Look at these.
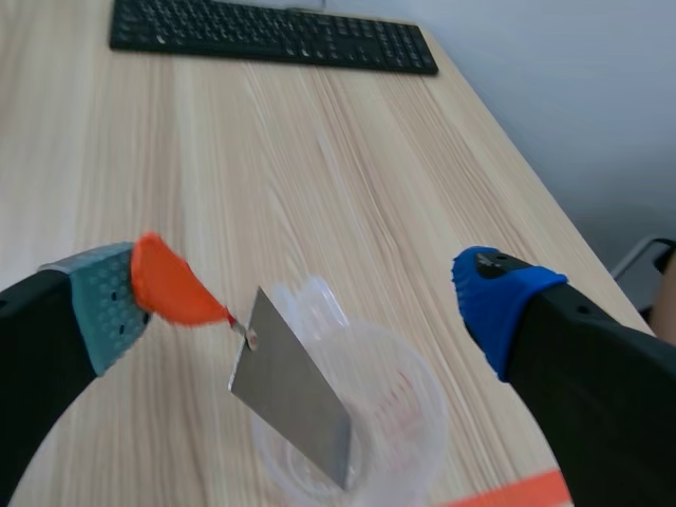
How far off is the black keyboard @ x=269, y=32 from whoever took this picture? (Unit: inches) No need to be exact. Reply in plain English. About 21 inches from the camera.
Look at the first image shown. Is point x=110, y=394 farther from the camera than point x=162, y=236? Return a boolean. False
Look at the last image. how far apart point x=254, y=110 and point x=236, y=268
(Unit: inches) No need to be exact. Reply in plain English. 8 inches or so.
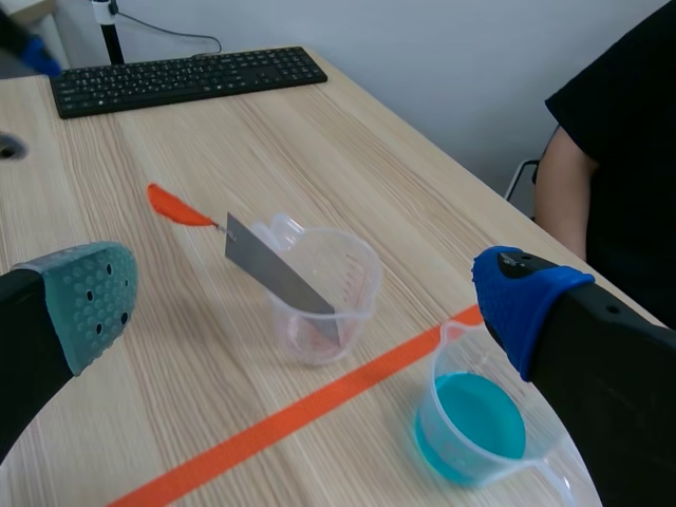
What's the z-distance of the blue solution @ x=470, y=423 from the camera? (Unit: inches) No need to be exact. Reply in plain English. It's roughly 13 inches from the lens.
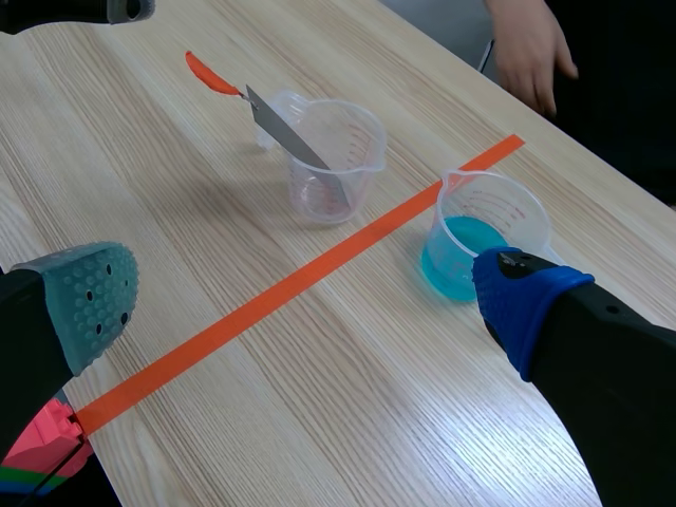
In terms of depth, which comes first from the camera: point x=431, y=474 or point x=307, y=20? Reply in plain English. point x=431, y=474
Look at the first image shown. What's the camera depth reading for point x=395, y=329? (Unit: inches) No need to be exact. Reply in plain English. Roughly 13 inches from the viewpoint.
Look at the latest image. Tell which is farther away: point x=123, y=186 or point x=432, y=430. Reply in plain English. Point x=123, y=186 is deeper.
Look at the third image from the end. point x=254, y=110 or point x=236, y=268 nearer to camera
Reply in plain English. Point x=236, y=268 is in front.
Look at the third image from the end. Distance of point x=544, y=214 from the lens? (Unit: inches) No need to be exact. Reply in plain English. Estimated at 18 inches.
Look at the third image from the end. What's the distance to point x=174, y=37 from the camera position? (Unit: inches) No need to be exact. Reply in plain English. Point x=174, y=37 sits about 19 inches away.
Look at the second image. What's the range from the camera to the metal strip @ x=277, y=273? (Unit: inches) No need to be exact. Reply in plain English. The metal strip @ x=277, y=273 sits about 13 inches away.
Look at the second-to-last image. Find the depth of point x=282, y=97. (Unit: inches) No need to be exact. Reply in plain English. Somewhere near 26 inches.
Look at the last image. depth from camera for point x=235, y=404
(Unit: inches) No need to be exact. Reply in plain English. Point x=235, y=404 sits about 12 inches away.
